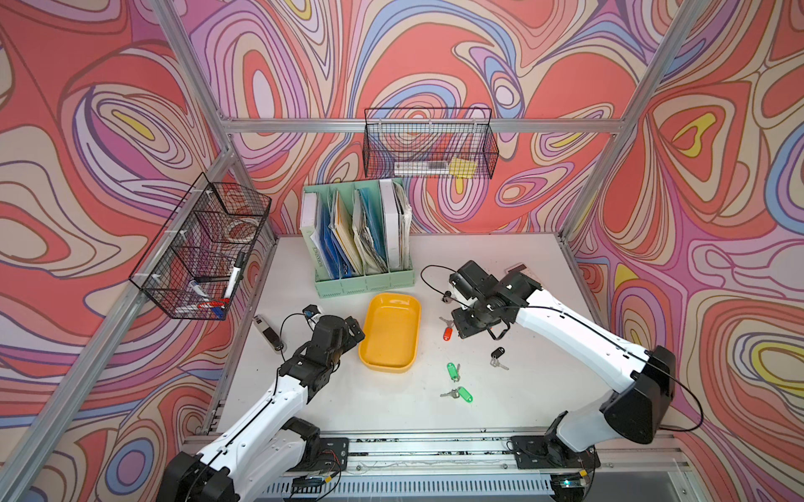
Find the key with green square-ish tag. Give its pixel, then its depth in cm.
(461, 391), 84.7 cm
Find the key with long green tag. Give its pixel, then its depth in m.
(454, 371), 0.889 m
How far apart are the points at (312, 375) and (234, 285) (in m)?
0.281
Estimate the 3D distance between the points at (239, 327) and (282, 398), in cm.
60.9
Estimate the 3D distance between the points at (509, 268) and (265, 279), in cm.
87.9
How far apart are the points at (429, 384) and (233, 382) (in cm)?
55.6
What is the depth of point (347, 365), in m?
0.904
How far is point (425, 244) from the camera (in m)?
1.248
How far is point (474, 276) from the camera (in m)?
0.602
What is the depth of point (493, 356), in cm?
90.8
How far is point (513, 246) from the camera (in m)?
1.245
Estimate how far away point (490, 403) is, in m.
0.833
